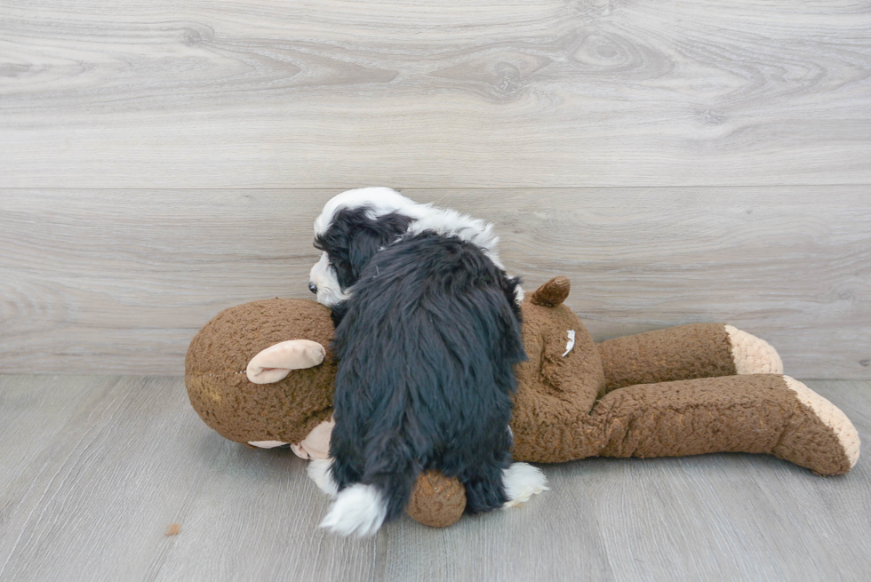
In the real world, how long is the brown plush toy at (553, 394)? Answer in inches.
25.4 inches.

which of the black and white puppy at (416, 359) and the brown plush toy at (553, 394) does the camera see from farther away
The brown plush toy.

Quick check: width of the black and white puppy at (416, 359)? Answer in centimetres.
16.1 centimetres.

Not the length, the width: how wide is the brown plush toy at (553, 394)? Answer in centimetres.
17.1 centimetres.

